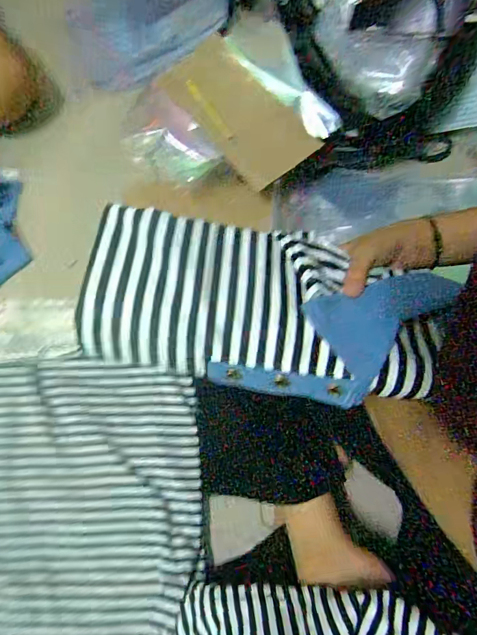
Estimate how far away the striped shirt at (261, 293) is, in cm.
33.5
